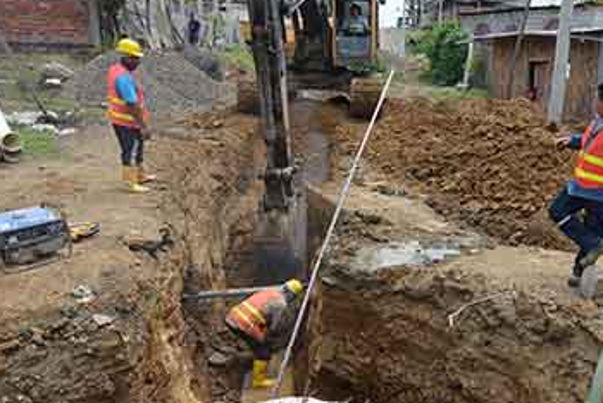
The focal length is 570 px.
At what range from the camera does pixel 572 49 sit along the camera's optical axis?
1578cm

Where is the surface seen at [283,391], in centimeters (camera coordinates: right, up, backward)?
(-17, -232, -706)

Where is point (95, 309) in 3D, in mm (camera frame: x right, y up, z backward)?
(-1516, -841, -4792)

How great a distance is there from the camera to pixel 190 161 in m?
9.50

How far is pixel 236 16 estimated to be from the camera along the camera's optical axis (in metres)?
37.2

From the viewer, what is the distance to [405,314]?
556 cm

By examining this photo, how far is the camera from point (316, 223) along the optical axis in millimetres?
8841

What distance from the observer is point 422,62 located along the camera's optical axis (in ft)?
104

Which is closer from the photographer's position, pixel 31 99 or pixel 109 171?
pixel 109 171

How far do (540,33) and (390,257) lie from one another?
45.2ft

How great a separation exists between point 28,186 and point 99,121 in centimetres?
459

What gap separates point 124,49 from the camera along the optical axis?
6.99m

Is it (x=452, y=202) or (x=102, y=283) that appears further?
(x=452, y=202)

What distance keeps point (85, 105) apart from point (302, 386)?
8.81m

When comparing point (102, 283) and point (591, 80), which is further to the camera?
point (591, 80)

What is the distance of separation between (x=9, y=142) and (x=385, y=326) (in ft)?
21.0

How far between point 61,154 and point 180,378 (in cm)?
527

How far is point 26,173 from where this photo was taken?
28.0ft

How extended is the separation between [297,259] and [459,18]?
73.0 ft

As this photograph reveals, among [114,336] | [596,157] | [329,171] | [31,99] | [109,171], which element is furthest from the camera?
[31,99]

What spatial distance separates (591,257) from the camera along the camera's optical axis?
14.0 feet

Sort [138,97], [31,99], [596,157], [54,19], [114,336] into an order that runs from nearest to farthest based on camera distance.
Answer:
[596,157]
[114,336]
[138,97]
[31,99]
[54,19]

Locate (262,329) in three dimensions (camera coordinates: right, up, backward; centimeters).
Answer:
(-29, -111, -504)
